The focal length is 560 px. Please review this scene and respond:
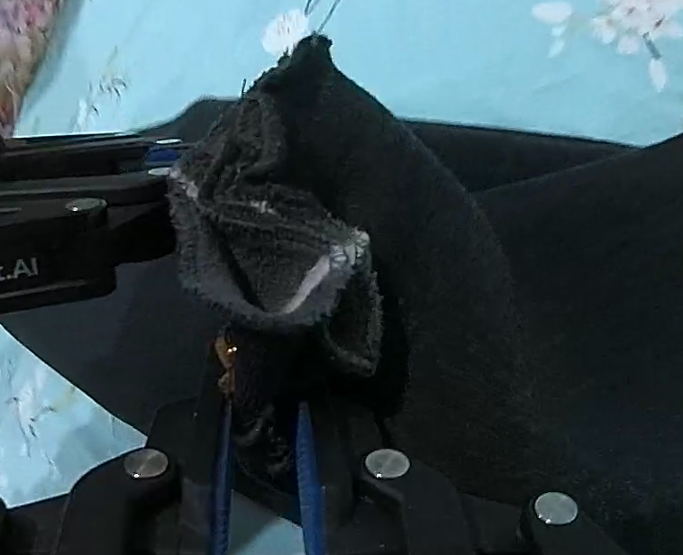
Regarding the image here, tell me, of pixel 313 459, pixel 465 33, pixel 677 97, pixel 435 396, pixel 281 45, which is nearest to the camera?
pixel 313 459

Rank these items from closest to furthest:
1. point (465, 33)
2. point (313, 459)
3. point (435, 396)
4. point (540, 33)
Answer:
point (313, 459) < point (435, 396) < point (540, 33) < point (465, 33)

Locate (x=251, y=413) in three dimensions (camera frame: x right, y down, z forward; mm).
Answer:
(-16, 25, 99)

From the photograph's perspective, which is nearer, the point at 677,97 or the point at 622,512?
the point at 622,512

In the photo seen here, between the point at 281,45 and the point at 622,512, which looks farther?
the point at 281,45

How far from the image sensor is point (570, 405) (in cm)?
12.6

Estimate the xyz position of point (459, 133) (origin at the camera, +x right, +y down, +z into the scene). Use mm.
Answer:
(40, -46, 177)

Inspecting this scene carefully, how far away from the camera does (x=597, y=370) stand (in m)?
0.127

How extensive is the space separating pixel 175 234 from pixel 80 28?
1.514 feet

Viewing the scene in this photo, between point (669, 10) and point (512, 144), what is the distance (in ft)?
0.239

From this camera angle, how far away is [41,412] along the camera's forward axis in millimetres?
316

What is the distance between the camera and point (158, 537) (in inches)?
2.73

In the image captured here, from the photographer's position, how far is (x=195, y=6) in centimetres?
32.3

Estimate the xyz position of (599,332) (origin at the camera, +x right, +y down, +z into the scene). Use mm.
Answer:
(65, 15, 129)

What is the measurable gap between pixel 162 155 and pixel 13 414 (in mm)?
295

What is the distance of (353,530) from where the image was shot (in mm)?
73

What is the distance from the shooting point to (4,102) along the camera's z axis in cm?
51.0

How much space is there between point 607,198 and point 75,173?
15.1cm

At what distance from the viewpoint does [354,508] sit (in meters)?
0.076

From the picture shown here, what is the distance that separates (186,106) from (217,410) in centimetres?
25.2

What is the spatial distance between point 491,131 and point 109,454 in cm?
23.4

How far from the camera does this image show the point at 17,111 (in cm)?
51.5

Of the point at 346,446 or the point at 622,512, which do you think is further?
the point at 622,512
